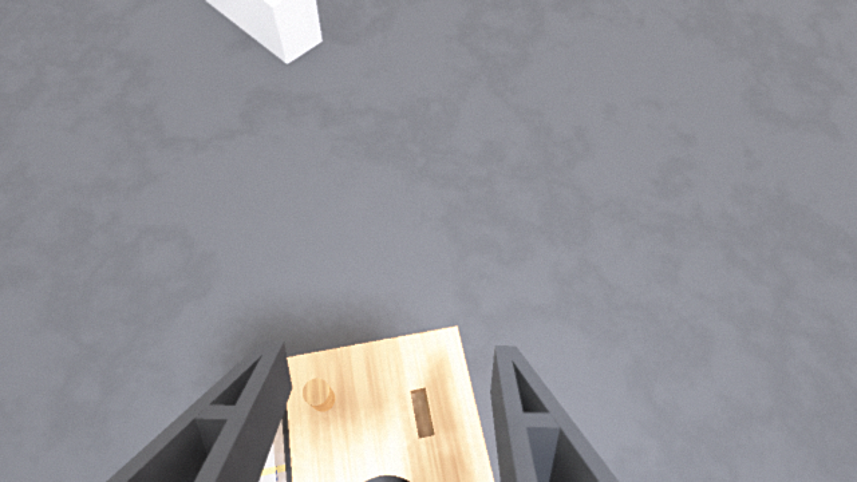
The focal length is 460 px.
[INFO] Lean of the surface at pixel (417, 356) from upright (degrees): 90
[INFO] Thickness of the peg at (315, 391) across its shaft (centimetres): 0.8
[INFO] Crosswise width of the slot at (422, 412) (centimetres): 0.5
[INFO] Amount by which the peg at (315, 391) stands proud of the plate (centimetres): 1.7
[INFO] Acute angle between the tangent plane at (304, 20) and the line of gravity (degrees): 0
